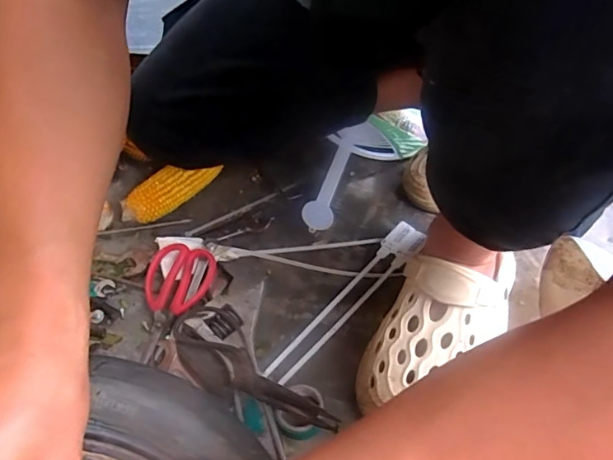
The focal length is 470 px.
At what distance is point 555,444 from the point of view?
6.76 inches

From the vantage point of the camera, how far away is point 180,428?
1.067 ft

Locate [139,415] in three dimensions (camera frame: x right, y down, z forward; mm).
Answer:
(-114, 127, 322)

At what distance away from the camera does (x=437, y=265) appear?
45.8cm

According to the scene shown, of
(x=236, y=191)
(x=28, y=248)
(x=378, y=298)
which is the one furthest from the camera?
(x=236, y=191)

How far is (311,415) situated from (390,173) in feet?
1.252

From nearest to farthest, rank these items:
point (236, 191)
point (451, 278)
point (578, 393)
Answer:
point (578, 393) → point (451, 278) → point (236, 191)

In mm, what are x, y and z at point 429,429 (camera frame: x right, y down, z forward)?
(53, 85, 202)

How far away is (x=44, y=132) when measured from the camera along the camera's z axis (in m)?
0.284

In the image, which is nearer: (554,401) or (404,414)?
(554,401)

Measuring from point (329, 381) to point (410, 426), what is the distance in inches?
11.48

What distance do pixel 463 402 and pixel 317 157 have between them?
51.7 cm

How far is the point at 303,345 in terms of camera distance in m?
0.514

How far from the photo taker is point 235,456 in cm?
32.6

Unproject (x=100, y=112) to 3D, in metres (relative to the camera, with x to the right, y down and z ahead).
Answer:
(-0.135, -0.077, 0.311)

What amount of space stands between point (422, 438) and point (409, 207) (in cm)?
47.1

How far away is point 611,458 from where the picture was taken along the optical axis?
163 mm

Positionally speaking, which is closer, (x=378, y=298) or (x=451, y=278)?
(x=451, y=278)

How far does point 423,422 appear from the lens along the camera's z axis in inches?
8.09

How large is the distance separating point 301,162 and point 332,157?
0.148 feet

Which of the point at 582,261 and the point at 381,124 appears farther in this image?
the point at 381,124

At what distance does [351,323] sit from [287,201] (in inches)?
8.53

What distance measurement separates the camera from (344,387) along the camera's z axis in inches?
19.19
